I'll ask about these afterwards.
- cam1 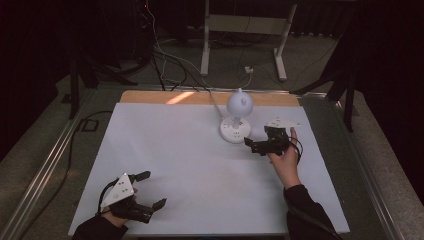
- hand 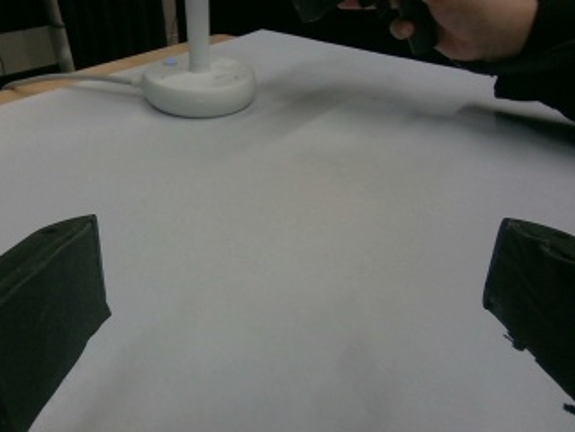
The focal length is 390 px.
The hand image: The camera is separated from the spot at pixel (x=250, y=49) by 57.7 cm.
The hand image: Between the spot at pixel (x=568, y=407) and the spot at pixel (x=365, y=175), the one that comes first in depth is the spot at pixel (x=568, y=407).
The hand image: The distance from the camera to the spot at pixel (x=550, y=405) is 17.7 cm.
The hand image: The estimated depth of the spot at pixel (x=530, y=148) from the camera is 37.4 cm.
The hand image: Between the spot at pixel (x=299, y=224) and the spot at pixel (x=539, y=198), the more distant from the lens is the spot at pixel (x=539, y=198).
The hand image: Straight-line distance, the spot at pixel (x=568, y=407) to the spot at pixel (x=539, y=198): 17.8 cm.
